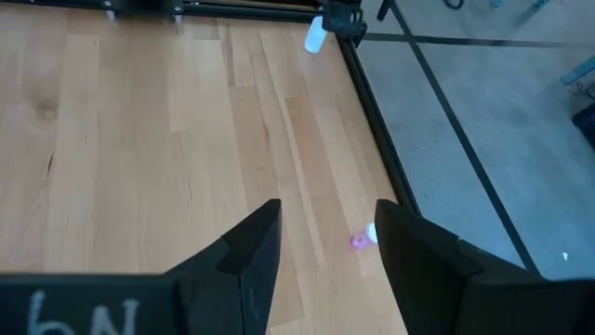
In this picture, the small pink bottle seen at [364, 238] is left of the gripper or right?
That's right.
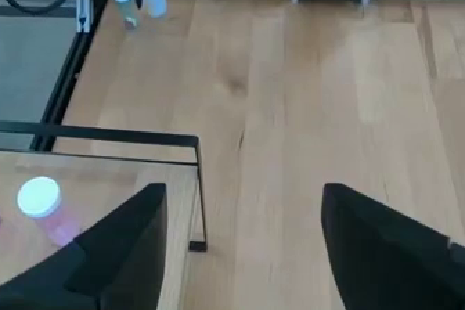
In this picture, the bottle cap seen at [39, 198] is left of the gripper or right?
That's left.
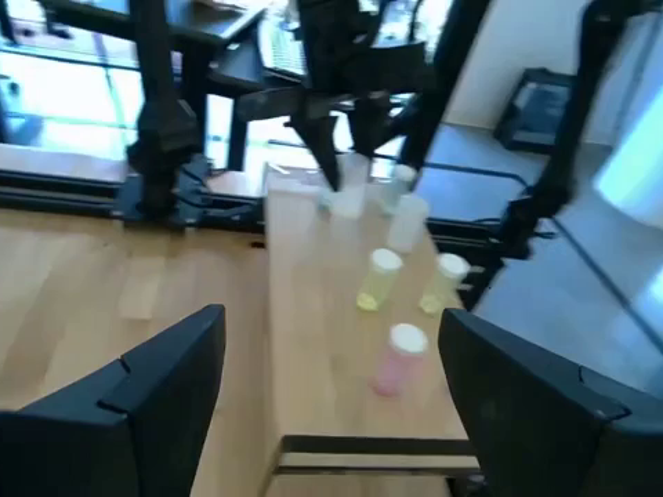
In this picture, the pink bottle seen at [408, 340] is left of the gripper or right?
That's right.
